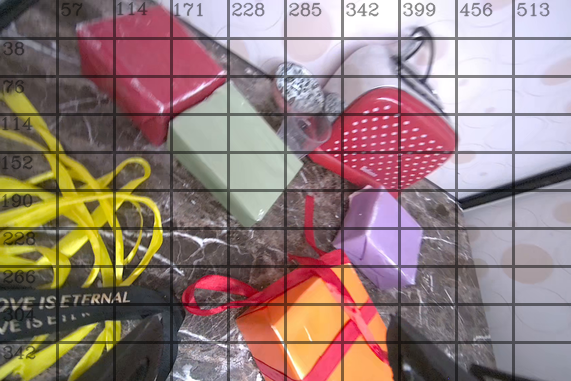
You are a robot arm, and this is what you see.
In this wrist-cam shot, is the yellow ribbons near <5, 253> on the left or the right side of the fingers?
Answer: left
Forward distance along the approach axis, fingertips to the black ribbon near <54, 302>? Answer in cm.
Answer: I'd say 9.7 centimetres.
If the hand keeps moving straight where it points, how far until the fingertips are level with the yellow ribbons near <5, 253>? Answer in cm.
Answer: Approximately 11.1 centimetres.
